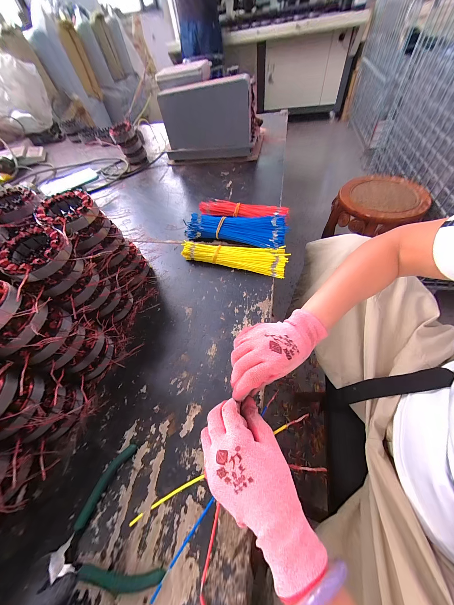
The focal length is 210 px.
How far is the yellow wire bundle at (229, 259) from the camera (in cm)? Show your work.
Opposite edges: (181, 254), (288, 261)
Actual size across the line of sight ≈ 24.7 cm
Apparent size = √((288 − 181)² + (261 − 254)²) = 107 px
Depth = focal length × actual size ÷ apparent size = 210 × 24.7 ÷ 107 = 48.5 cm
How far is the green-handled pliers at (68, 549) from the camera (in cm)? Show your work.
Opposite edges: (128, 446), (127, 594)
Actual size across the line of sight ≈ 17.6 cm
Apparent size = √((128 − 127)² + (594 − 446)²) = 148 px
Depth = focal length × actual size ÷ apparent size = 210 × 17.6 ÷ 148 = 25.0 cm
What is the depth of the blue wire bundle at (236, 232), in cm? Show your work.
Opposite edges: (185, 229), (287, 232)
Actual size across the line of sight ≈ 25.5 cm
Apparent size = √((287 − 185)² + (232 − 229)²) = 102 px
Depth = focal length × actual size ÷ apparent size = 210 × 25.5 ÷ 102 = 52.5 cm
